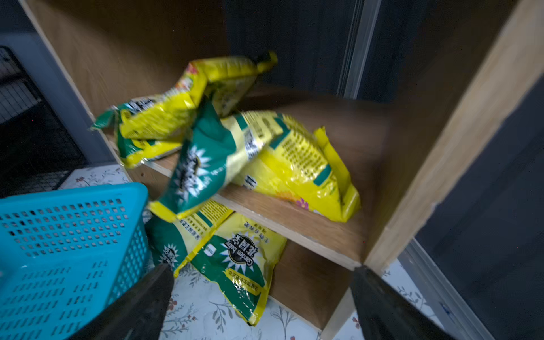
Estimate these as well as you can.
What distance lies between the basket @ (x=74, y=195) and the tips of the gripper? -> The fingertips are 319 mm from the basket @ (x=74, y=195).
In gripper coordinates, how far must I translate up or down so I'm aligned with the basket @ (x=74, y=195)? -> The up/down move of the end effector in its own frame that lines it up with the basket @ (x=74, y=195) is 65 mm down.
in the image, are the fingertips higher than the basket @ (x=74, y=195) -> No.
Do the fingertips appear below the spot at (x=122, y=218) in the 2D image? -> Yes.
